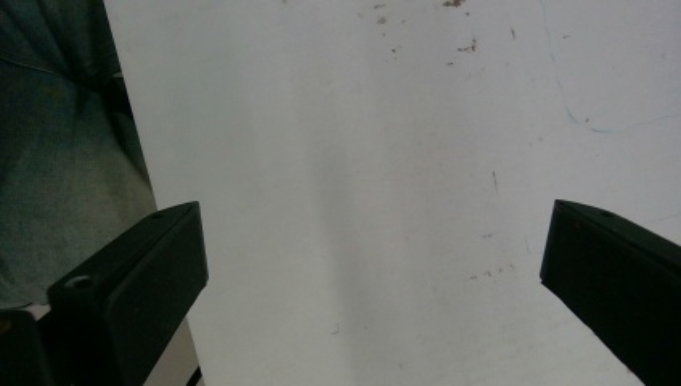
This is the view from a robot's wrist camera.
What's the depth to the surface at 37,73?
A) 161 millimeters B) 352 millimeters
B
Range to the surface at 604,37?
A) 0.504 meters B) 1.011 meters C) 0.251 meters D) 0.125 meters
C
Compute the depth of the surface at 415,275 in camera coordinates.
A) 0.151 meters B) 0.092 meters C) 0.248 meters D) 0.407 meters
C
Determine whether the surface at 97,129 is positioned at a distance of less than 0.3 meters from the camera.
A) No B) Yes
A
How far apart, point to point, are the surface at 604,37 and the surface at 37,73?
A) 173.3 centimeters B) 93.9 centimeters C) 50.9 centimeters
C
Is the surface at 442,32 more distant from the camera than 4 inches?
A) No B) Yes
B
